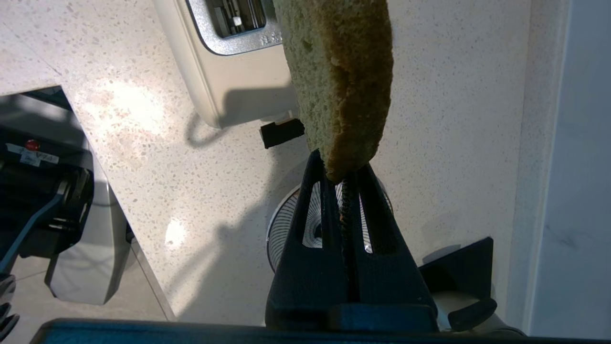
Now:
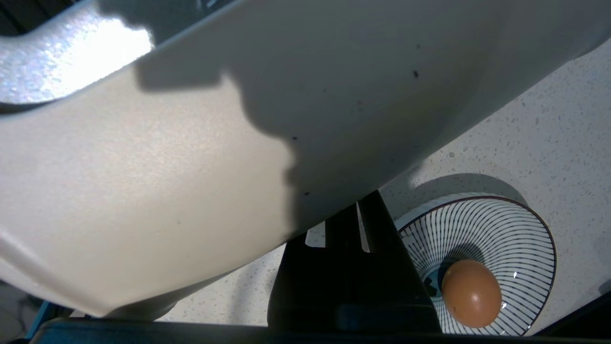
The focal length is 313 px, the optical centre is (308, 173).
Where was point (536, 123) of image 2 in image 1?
[394, 142]
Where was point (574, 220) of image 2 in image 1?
[410, 209]
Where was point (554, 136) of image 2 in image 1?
[403, 153]
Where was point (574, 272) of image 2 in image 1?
[409, 245]
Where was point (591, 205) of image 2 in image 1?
[420, 201]
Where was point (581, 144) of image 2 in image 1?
[417, 162]
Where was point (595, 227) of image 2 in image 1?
[422, 216]
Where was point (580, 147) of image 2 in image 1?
[416, 164]
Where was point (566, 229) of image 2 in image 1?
[406, 214]
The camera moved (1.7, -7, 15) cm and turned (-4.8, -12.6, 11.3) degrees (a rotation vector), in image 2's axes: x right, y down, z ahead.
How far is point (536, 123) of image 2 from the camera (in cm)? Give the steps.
In image 1: (394, 142)
Lens distortion: small
Corrected for the turn = (394, 142) rotated by (4.8, 12.6, -11.3) degrees = (464, 86)
Parallax in x = 464 − 536 = -72 px
Pixels from centre = 464 − 308 = 156 px
Depth = (focal length × move right − pixels from centre × move ahead) / parallax = (313 × 1.7 − 156 × 15) / (-72) = (532.1 − 2340) / (-72) = -1807.9 / (-72) = 25.1 cm
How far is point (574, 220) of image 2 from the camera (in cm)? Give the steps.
In image 1: (410, 209)
Lens distortion: small
Corrected for the turn = (410, 209) rotated by (4.8, 12.6, -11.3) degrees = (496, 155)
Parallax in x = 496 − 574 = -78 px
Pixels from centre = 496 − 308 = 188 px
Depth = (focal length × move right − pixels from centre × move ahead) / parallax = (313 × 1.7 − 188 × 15) / (-78) = (532.1 − 2820) / (-78) = -2287.9 / (-78) = 29.3 cm
